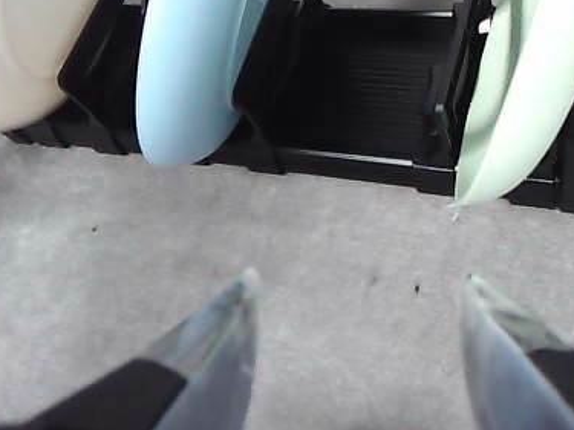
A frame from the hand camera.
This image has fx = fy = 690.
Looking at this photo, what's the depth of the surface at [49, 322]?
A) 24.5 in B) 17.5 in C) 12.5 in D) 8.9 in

B

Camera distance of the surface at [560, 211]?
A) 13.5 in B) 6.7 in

A

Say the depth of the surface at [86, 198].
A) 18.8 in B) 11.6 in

A

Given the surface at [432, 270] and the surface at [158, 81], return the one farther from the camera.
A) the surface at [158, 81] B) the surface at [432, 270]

B

